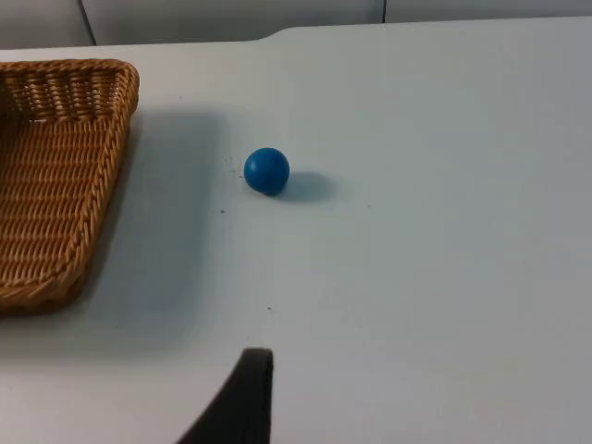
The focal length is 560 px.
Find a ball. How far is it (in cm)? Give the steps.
Location: (266, 171)
Edges: (244, 163), (288, 178)
Apparent span = sqrt((288 - 244)^2 + (178 - 163)^2) = 46 px
True span: about 4.2 cm
Depth = focal length * true span / apparent span = 560 * 4.2 / 46 = 51.1 cm
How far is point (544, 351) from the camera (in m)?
0.407
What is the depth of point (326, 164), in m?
0.550
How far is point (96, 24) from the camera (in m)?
0.761
